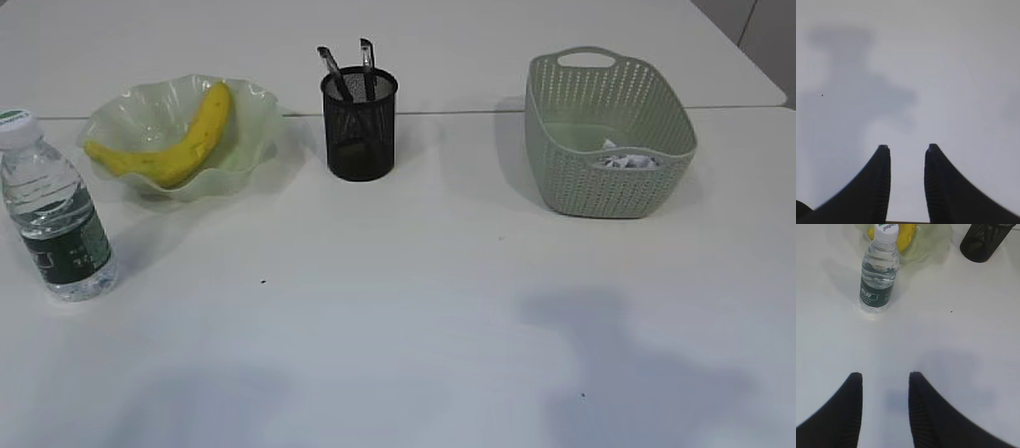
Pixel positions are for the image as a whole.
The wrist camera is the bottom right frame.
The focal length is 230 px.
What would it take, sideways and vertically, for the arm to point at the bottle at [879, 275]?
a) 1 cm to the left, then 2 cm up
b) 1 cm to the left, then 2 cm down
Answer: a)
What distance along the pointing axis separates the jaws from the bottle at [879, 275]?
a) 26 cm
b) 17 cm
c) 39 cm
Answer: a)
